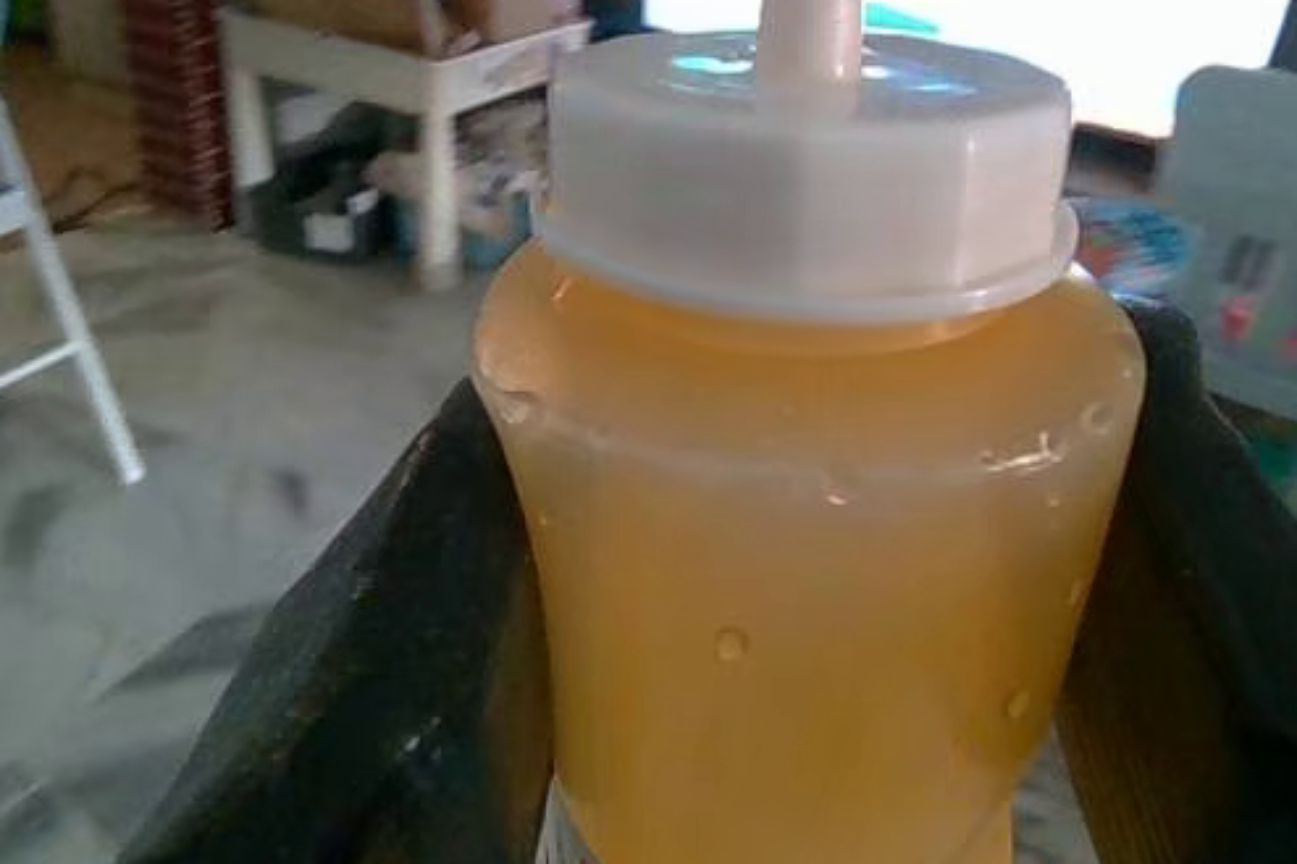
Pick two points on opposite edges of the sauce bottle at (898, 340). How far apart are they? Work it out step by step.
Actual span ~ 4.4 cm
Edges: (476, 340), (1135, 340)
Apparent span = 1135 - 476 = 659 px
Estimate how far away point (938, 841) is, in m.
0.079
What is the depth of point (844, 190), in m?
0.059
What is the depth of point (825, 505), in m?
0.061
